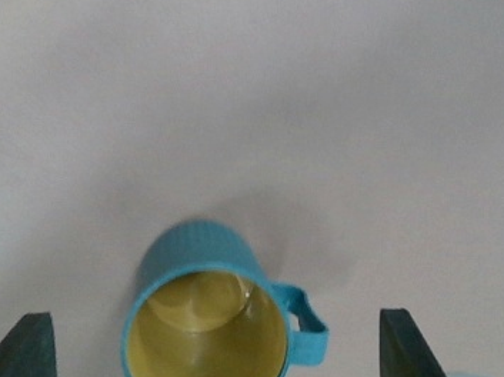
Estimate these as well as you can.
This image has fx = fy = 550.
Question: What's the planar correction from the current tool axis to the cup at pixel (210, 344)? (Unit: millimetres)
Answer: 14 left / 102 down

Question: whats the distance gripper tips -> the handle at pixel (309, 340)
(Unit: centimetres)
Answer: 13.6

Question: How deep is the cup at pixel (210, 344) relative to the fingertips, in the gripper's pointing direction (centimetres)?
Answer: 16.9

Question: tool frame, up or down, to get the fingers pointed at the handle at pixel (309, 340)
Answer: down

